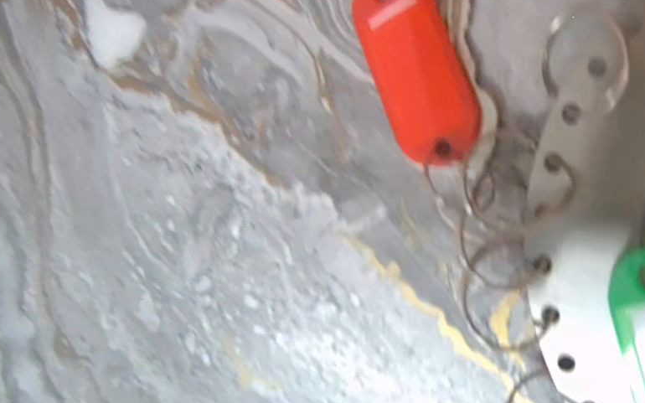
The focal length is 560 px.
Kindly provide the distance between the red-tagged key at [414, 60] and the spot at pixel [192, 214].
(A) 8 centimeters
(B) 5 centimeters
A
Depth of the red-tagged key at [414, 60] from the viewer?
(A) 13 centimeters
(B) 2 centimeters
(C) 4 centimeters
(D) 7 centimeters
A
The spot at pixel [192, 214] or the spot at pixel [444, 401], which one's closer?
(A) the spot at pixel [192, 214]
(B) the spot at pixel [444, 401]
B
